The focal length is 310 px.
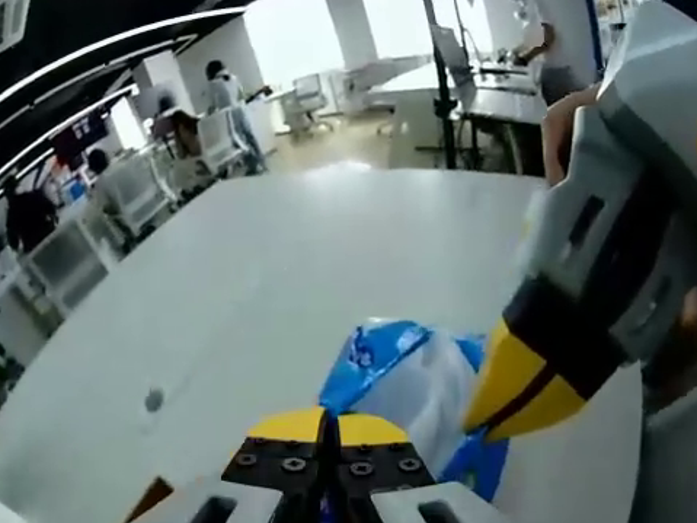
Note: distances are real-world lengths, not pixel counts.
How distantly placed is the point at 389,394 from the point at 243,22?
5.849 m

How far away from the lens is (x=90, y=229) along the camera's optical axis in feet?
6.494

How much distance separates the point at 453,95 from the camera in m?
0.807

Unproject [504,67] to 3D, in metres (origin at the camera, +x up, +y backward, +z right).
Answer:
(1.044, -1.262, 0.865)

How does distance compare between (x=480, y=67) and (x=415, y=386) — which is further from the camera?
(x=480, y=67)

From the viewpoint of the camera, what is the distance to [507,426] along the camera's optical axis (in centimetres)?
9.4

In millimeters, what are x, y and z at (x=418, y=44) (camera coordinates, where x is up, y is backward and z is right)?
(3017, -3417, 1027)

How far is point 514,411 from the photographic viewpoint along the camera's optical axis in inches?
3.64

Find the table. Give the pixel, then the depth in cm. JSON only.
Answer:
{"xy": [284, 261], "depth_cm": 54.6}

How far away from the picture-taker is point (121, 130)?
4279mm

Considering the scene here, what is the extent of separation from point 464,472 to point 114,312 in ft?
2.489

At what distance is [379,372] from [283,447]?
0.066 m

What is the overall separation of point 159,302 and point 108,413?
0.264m

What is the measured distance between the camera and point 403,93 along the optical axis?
74.48 inches

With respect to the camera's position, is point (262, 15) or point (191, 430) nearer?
point (191, 430)

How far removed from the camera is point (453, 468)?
0.094 meters

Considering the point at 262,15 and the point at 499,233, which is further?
the point at 262,15

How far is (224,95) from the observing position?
2.592 meters
